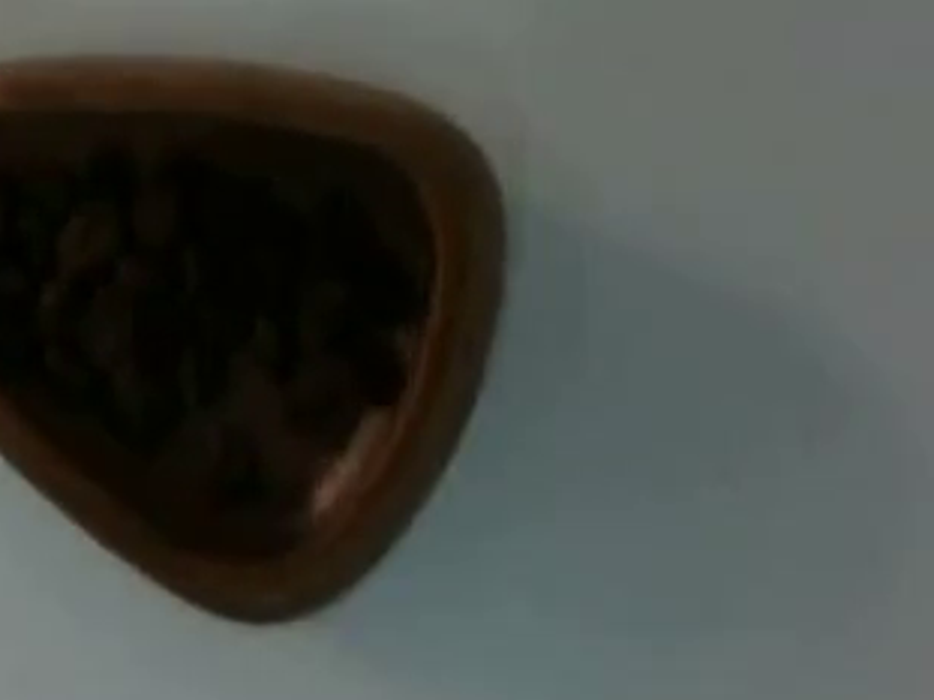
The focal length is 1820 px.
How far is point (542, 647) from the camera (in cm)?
26.9
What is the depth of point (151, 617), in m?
0.28
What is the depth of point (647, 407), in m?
0.27
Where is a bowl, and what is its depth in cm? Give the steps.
Location: (199, 286)
Edges: (102, 541), (221, 63)
Span in pixels = √((221 - 102)² + (541 - 63)²) = 493 px
Real span ≈ 6.9 cm
Depth = focal length × real span / span in pixels = 1820 × 6.9 / 493 = 25.5 cm
